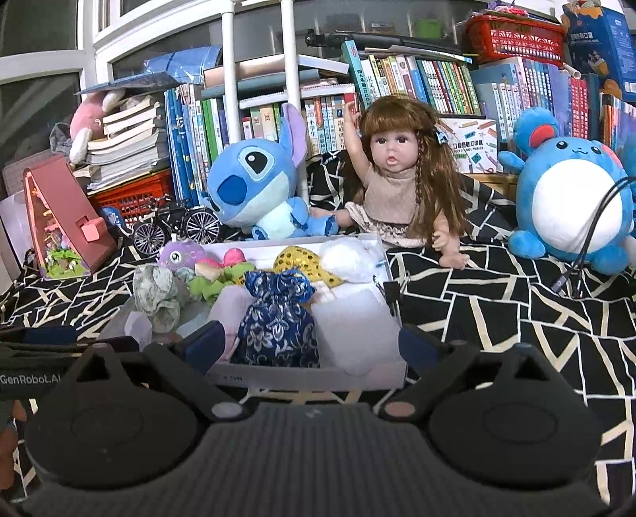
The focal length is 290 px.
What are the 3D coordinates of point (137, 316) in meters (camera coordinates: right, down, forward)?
(-0.185, 0.067, 0.267)

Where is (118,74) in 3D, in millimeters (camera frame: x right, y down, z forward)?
(-588, -537, 623)

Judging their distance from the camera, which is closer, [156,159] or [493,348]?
[493,348]

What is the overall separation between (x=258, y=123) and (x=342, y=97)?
0.511 feet

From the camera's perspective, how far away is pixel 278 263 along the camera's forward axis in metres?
0.34

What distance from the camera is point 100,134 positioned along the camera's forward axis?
1.607 ft

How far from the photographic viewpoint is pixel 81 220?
45.4 cm

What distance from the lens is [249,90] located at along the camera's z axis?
45.2 cm

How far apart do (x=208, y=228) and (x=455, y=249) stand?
1.337ft

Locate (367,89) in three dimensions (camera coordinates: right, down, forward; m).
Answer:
(0.093, -0.284, 0.452)

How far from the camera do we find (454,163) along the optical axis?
1.157 feet

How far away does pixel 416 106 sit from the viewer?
338 mm

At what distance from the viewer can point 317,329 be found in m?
0.23

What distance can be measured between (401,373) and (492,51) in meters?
0.58

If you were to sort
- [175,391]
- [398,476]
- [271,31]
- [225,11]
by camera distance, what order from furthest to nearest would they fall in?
[271,31]
[225,11]
[175,391]
[398,476]

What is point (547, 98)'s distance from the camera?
0.38 m

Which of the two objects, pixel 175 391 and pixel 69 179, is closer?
pixel 175 391

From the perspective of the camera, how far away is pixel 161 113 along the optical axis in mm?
480

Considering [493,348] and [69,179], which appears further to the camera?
[69,179]

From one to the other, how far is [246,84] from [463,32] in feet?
1.64

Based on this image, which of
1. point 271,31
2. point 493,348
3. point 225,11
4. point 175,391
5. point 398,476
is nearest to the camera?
point 398,476

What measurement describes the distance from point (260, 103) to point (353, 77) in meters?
0.17

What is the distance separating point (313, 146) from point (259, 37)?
1.316 ft
